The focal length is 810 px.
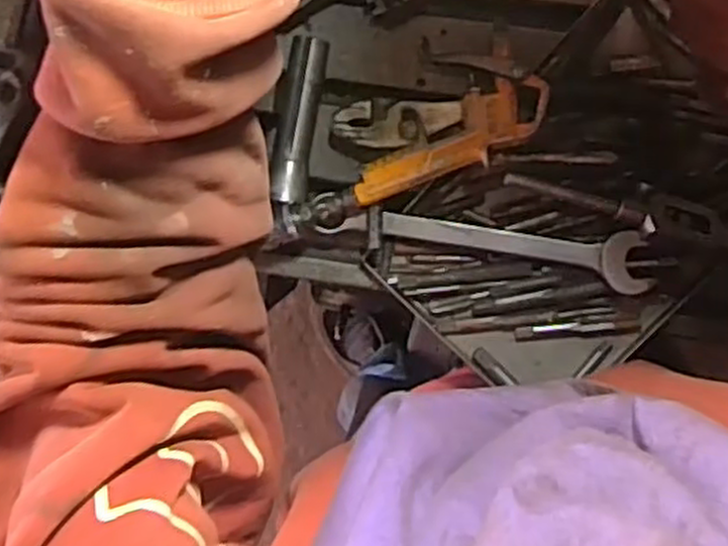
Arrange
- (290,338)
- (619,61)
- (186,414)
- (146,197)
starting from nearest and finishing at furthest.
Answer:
(146,197), (186,414), (619,61), (290,338)

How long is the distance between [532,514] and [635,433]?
0.311 ft

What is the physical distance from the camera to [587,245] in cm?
48.7

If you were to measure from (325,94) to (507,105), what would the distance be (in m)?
0.13

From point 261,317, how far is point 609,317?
0.25m

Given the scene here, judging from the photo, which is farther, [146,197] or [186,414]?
[186,414]

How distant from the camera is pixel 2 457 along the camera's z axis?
0.34m

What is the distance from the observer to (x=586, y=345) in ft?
1.70

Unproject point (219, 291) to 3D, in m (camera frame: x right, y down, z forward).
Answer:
(-0.059, 0.007, 0.328)

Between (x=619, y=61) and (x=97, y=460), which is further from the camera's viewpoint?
(x=619, y=61)

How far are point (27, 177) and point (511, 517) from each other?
205 millimetres

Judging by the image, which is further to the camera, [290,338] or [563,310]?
[290,338]

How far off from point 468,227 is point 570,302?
0.266 feet

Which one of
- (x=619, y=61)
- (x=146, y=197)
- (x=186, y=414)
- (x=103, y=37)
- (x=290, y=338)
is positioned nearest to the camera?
(x=103, y=37)

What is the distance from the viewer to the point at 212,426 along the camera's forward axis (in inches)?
13.59

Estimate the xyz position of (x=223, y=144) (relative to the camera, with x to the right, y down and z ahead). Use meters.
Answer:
(-0.053, -0.048, 0.301)

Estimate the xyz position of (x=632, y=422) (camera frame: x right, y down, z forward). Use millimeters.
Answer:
(115, 64, 346)

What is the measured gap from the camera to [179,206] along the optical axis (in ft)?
0.97

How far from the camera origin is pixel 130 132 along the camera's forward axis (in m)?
0.26

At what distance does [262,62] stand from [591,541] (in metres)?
0.20

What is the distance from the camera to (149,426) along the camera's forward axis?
0.31m

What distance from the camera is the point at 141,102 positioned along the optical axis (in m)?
0.26

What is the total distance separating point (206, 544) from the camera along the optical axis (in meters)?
0.32
